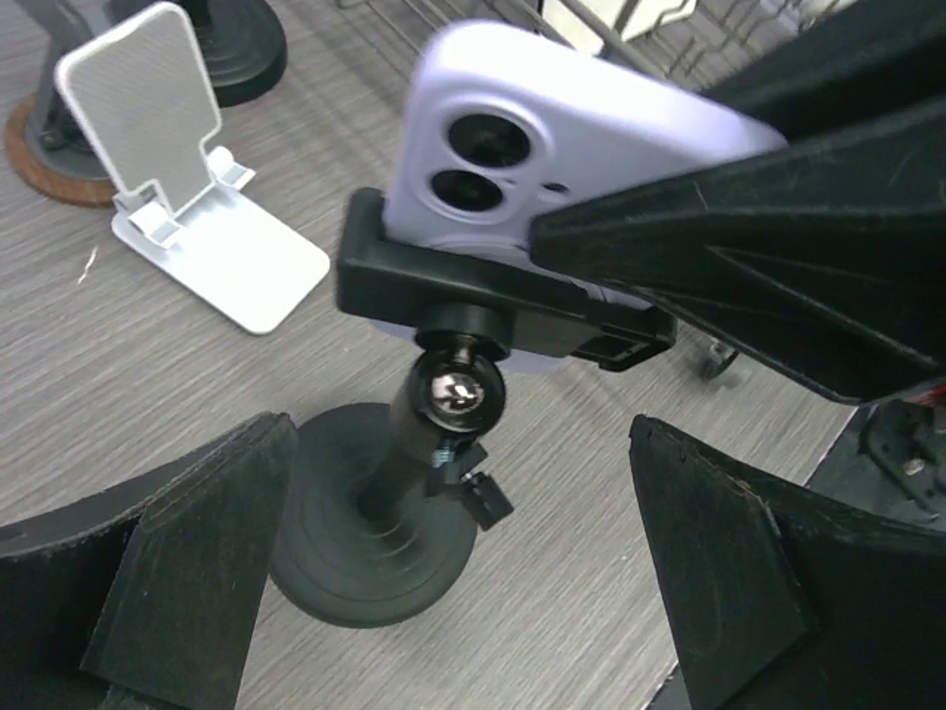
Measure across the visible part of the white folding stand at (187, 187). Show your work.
Real span ≈ 15.0 cm
Edge pixels: (99, 35), (271, 330)
Span in the image = √((271 − 99)² + (330 − 35)²) = 341 px
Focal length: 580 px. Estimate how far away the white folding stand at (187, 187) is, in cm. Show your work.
Distance from the camera = focal length × real span ÷ span in the image = 580 × 15.0 ÷ 341 = 25.5 cm
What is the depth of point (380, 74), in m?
0.423
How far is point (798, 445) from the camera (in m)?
0.391
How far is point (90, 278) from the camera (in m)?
0.309
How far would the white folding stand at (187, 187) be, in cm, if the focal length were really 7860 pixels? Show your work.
Distance from the camera = focal length × real span ÷ span in the image = 7860 × 15.0 ÷ 341 = 345.7 cm
